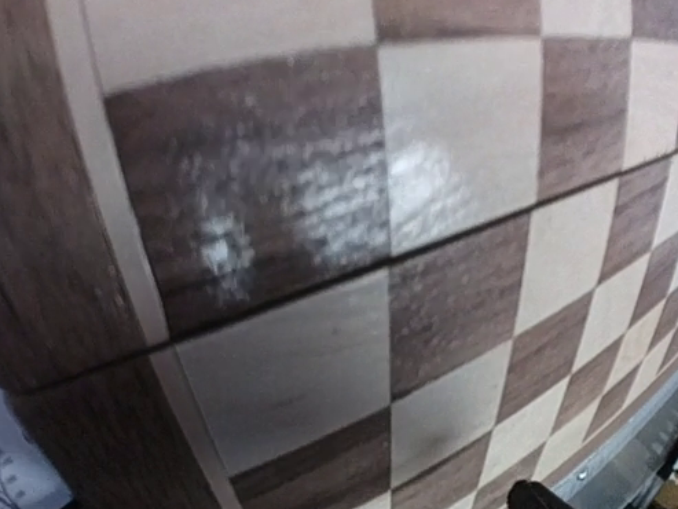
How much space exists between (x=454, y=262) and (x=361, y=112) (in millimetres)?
30

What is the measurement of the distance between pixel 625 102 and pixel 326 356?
7.7 centimetres

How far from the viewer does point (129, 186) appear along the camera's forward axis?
44 mm

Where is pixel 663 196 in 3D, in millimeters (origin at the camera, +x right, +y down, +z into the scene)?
(88, -17, 106)

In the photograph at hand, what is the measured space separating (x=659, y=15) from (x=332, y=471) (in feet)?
0.384

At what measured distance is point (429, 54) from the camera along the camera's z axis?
0.181ft

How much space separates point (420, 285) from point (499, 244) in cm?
1.7

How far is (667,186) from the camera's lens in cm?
10.6

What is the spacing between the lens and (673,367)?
20.1 centimetres

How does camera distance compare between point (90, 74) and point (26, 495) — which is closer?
point (90, 74)

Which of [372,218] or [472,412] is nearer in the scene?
[372,218]

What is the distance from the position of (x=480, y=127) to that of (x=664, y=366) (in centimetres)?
20.0

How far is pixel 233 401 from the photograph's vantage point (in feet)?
0.204

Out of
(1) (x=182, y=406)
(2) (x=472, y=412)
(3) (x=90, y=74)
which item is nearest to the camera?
(3) (x=90, y=74)

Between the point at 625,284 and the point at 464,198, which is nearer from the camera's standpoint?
the point at 464,198

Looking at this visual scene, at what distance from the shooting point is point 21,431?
0.236 feet

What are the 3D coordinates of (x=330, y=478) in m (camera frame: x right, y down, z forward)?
(-0.001, 0.042, 0.082)

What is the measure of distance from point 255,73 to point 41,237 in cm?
2.8

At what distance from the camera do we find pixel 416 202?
6.4cm

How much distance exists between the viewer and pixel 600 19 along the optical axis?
69 millimetres

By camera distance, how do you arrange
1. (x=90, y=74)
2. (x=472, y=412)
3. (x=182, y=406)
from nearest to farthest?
1. (x=90, y=74)
2. (x=182, y=406)
3. (x=472, y=412)

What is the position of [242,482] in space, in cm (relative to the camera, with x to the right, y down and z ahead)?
(-1.6, 3.8, 7.1)

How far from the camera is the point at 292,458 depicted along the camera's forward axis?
74 mm
